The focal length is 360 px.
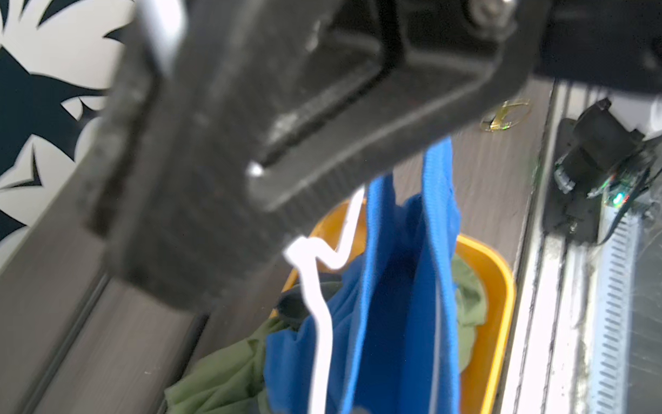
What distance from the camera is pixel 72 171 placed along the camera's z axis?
605 millimetres

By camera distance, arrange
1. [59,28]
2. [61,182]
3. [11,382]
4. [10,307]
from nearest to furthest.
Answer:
[11,382], [10,307], [59,28], [61,182]

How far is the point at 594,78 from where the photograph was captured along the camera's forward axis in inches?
2.77

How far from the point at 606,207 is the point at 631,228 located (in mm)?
42

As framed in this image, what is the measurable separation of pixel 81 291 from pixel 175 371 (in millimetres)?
197

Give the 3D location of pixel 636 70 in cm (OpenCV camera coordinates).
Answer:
(5.2, -2.1, 6.6)

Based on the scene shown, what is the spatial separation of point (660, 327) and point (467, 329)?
26.5 centimetres

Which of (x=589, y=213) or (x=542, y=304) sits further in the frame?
(x=589, y=213)

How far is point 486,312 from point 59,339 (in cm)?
56.2

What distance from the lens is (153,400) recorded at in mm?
437

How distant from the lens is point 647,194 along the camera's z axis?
0.544 metres

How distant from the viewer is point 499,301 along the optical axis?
428mm

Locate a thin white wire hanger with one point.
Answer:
(321, 365)

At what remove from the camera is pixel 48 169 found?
568 millimetres

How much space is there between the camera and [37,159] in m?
0.546

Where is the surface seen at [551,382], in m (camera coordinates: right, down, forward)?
(0.266, 0.201, 0.445)

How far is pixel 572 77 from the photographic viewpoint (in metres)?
0.073

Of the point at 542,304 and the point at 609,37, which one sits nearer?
the point at 609,37
